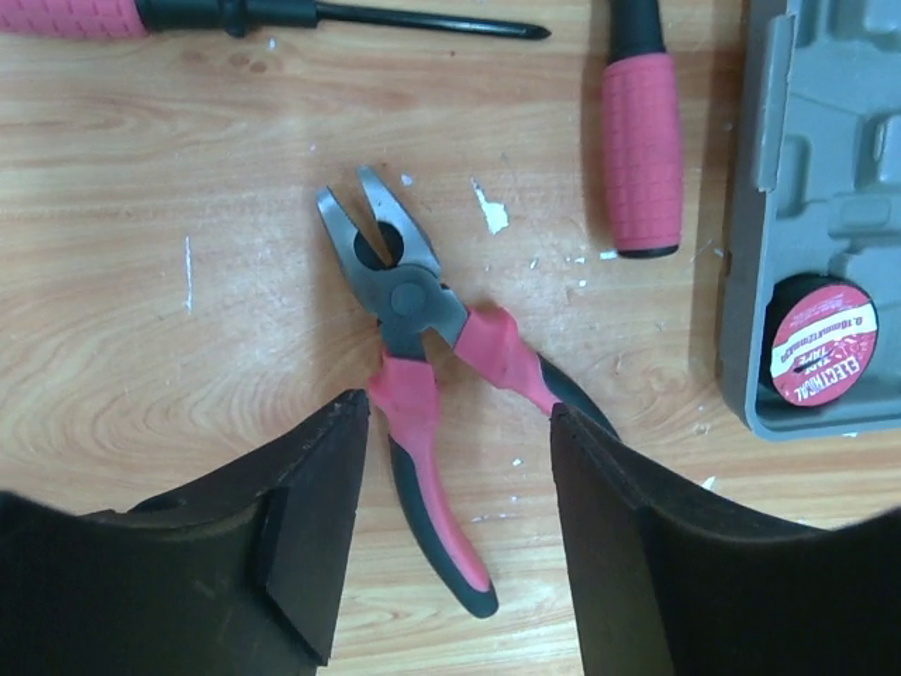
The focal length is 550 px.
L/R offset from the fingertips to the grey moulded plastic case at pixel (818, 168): 11.3 cm right
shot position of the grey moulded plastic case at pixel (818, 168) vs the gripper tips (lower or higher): higher
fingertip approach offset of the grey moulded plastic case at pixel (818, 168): 7.3 cm
